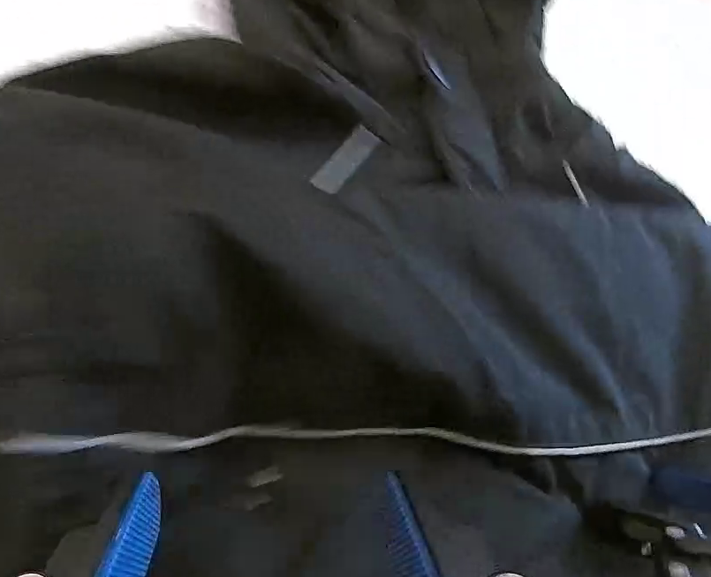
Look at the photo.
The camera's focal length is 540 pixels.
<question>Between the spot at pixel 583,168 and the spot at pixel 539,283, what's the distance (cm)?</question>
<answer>12.3cm</answer>
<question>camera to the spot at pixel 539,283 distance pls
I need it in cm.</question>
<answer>18.3cm</answer>
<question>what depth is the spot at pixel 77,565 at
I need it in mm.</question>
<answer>69mm</answer>
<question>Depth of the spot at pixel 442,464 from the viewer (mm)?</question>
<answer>154mm</answer>
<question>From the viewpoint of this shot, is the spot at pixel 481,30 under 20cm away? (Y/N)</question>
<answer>N</answer>
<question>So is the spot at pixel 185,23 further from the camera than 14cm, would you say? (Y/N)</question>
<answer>Y</answer>
